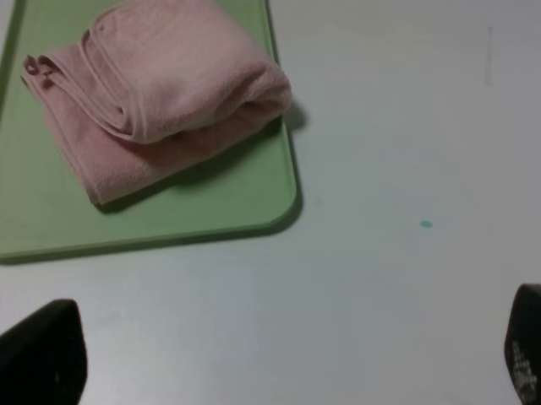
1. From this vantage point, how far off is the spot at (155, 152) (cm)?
37.8
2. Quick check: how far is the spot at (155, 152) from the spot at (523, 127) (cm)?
28.1
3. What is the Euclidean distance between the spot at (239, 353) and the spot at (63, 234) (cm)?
15.3
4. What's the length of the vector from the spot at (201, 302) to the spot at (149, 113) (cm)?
13.1
